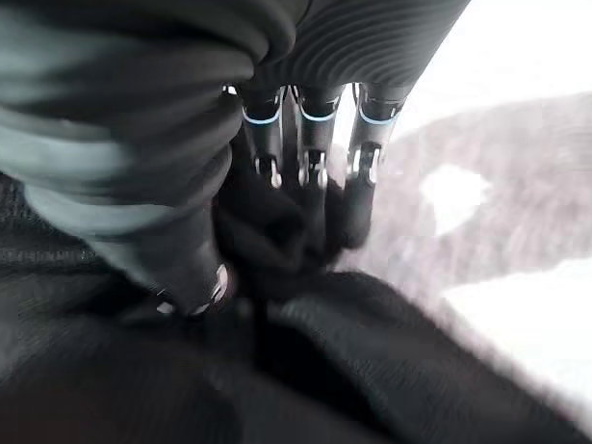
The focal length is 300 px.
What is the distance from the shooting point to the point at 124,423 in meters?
0.080

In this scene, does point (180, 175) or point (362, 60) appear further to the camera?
point (362, 60)

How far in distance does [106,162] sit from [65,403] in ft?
0.235

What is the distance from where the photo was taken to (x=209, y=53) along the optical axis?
0.176ft

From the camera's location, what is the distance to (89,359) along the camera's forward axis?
8.9cm

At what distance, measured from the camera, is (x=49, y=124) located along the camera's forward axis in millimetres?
49

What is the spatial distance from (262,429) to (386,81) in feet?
0.378

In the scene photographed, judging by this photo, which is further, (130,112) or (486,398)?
(486,398)

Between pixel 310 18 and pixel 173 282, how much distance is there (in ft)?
0.255

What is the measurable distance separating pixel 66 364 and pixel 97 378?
0.010 m

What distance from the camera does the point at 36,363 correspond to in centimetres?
8.5

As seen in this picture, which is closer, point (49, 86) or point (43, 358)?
point (49, 86)

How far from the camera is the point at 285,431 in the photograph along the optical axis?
0.091 m

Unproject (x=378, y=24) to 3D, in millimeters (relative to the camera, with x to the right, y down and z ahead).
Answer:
(20, -47, 76)

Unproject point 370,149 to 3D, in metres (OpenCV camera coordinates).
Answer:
(0.031, -0.030, 0.131)

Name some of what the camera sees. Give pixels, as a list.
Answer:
- black garment [392, 374]

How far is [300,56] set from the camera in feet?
0.278

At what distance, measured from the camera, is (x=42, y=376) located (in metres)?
0.083
